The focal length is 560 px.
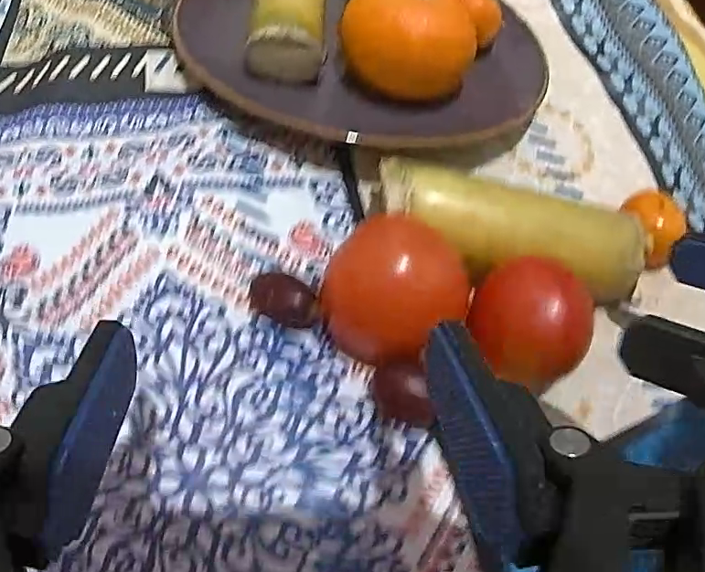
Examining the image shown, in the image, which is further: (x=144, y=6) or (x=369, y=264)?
(x=144, y=6)

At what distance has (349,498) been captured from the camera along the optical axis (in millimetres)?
160

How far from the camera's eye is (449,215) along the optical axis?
0.196m

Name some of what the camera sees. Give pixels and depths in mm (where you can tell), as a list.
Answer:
- dark round plate [374, 122]
- yellow-green roll [289, 6]: 229 mm
- long yellow fruit [529, 227]: 198 mm

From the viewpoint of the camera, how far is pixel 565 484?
7.5cm

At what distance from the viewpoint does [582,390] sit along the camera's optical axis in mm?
201

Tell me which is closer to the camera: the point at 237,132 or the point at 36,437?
the point at 36,437

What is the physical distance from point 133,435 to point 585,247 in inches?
6.62

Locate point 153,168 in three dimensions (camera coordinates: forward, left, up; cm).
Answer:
(20.7, 7.8, 4.5)

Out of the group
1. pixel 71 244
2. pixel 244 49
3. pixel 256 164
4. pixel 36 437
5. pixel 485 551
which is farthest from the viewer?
pixel 244 49

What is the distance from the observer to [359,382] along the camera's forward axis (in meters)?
0.182

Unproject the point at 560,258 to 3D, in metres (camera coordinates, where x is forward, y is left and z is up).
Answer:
(0.199, -0.077, 0.008)

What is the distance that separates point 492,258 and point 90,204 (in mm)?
151

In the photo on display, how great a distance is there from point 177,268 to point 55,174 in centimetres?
6.9

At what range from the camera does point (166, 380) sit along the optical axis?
168 millimetres

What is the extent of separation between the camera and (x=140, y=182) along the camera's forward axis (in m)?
0.203

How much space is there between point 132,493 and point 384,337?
0.288 ft

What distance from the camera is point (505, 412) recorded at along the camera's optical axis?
90 mm
